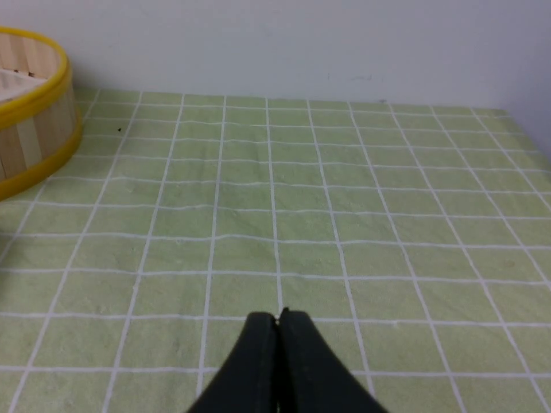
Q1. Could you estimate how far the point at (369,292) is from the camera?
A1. 34.9 cm

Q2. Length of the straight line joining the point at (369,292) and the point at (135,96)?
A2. 37.3 cm

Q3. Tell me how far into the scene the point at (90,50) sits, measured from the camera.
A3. 57.3 cm

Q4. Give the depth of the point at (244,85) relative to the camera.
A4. 59.7 cm

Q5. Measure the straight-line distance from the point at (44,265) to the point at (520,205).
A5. 37.9 cm

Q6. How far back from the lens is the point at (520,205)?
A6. 44.9 cm

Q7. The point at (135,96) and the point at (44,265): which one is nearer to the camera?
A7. The point at (44,265)

